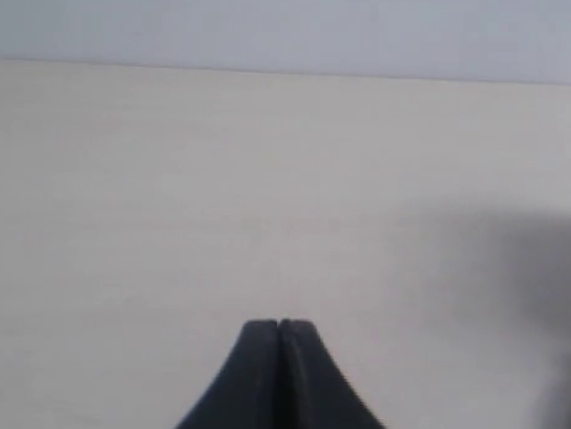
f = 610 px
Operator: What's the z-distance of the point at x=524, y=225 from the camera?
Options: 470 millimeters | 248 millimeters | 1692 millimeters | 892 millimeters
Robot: 470 millimeters
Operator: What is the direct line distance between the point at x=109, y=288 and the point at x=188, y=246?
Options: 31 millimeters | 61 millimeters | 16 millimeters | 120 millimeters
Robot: 61 millimeters
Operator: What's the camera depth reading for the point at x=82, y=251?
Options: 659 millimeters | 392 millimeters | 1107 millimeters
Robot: 392 millimeters
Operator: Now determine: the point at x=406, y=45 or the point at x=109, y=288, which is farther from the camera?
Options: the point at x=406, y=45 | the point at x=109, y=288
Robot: the point at x=406, y=45
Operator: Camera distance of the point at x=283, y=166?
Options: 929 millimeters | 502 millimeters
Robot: 502 millimeters
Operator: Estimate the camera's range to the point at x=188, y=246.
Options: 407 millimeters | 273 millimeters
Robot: 407 millimeters
